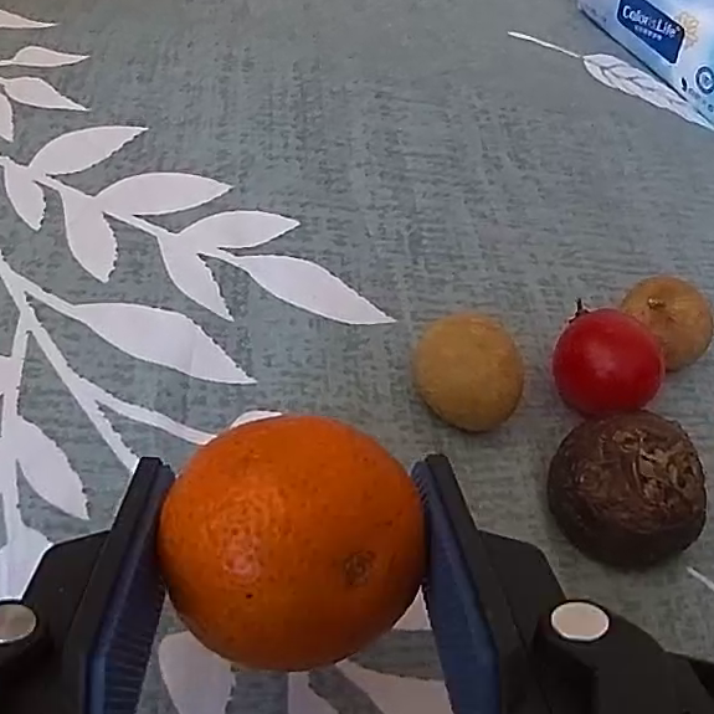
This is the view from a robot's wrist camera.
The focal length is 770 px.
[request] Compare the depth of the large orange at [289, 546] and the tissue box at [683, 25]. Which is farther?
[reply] The tissue box
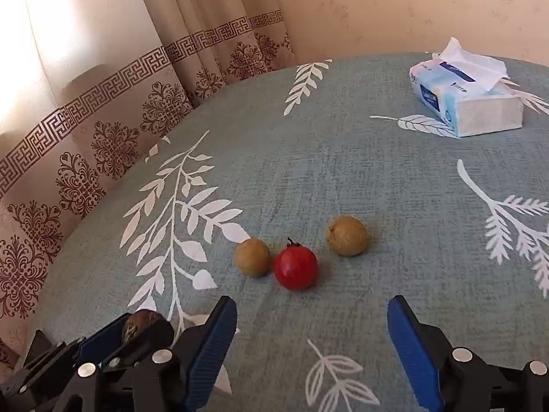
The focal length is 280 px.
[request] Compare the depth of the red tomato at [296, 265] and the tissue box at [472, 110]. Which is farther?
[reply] The tissue box
